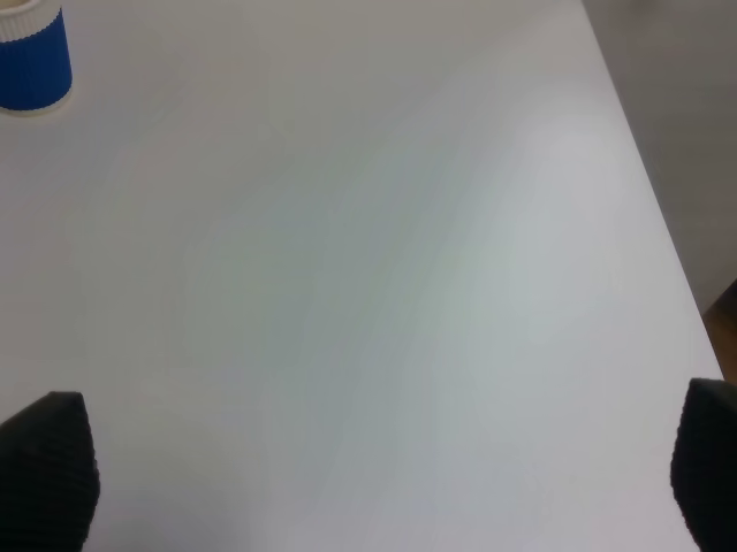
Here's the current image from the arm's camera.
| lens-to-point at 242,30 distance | 509 mm |
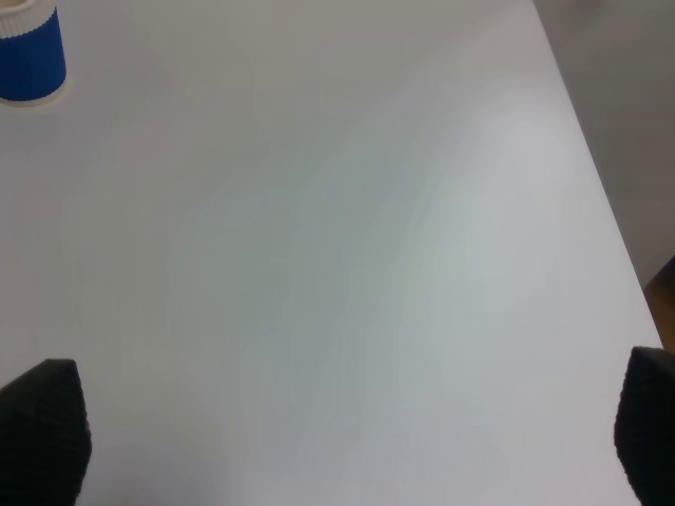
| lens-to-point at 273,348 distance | 347 mm |
